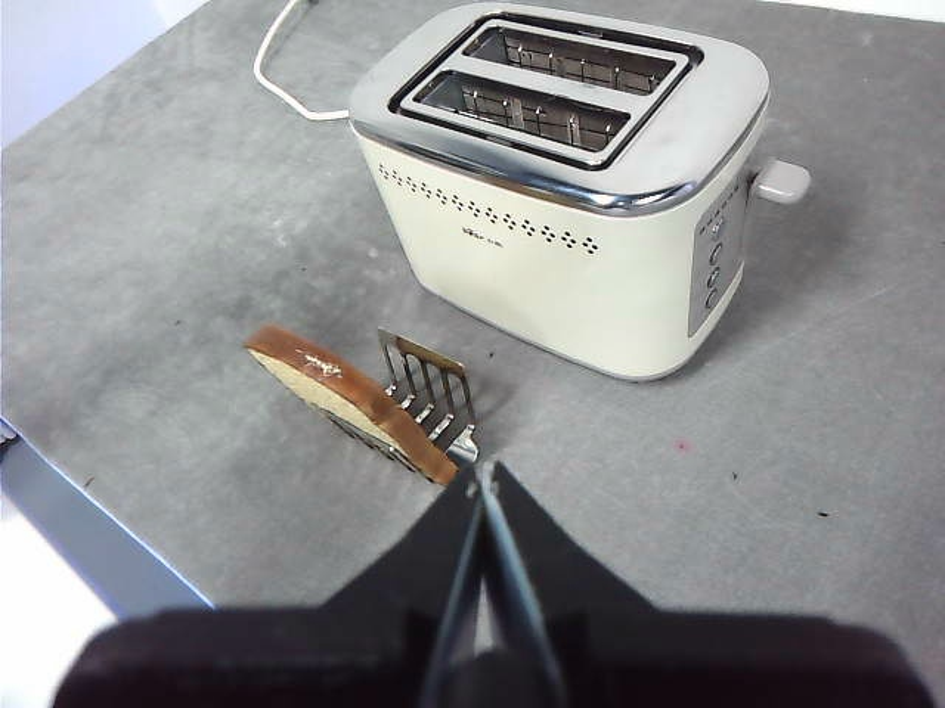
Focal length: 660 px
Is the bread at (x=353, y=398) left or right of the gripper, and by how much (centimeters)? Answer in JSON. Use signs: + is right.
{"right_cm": -7.0}
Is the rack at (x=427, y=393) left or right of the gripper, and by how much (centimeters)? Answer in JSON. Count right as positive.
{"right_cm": -4.4}
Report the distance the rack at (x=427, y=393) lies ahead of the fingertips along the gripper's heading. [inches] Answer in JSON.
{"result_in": 14.2}
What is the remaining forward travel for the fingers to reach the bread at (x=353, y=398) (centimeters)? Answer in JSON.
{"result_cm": 21.5}
